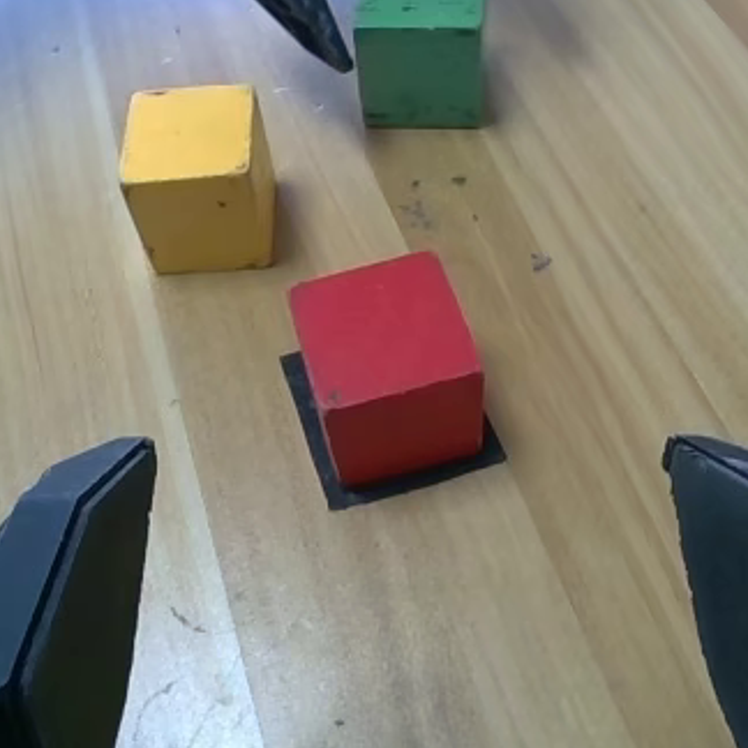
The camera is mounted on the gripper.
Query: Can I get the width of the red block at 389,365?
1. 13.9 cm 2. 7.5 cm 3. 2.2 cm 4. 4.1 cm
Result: 4
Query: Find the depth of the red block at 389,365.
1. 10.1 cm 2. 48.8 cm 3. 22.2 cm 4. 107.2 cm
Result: 3
